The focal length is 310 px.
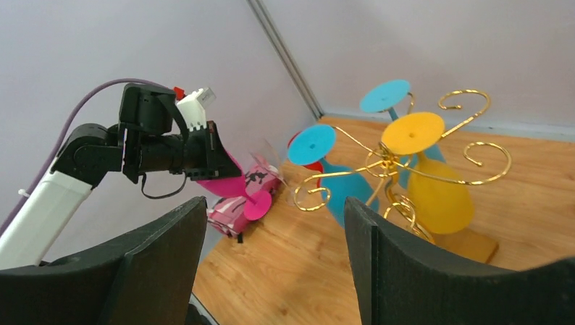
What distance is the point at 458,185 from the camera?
415 mm

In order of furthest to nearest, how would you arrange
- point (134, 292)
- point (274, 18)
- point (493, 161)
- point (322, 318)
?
point (274, 18) → point (493, 161) → point (322, 318) → point (134, 292)

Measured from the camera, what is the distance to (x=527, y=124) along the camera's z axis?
0.677 metres

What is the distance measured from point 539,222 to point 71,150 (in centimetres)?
74.3

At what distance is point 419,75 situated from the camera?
2.514 feet

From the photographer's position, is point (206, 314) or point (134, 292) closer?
point (134, 292)

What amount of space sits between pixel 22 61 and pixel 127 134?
414 mm

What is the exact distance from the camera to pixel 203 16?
839 millimetres

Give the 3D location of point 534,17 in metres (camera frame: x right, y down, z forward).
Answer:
(0.421, -0.248, 0.527)

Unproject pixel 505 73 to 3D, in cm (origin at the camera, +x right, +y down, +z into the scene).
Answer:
(44.4, -18.2, 63.0)

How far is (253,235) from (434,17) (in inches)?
27.04

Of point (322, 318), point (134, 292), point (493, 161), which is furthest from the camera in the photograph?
point (493, 161)

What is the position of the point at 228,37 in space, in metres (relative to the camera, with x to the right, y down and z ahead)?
(-0.171, -0.362, 0.898)

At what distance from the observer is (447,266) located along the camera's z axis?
0.069 meters

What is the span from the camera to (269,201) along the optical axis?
27.38 inches

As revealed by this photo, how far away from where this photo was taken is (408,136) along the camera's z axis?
0.384 metres

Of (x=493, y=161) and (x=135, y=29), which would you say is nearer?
(x=493, y=161)

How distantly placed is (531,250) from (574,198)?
0.417 ft

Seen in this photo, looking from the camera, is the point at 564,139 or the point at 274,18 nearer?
the point at 564,139

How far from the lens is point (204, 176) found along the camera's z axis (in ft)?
1.706

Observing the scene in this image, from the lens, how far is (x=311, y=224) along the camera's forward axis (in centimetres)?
80.1

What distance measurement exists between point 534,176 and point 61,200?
804 mm

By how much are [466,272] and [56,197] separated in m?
0.484
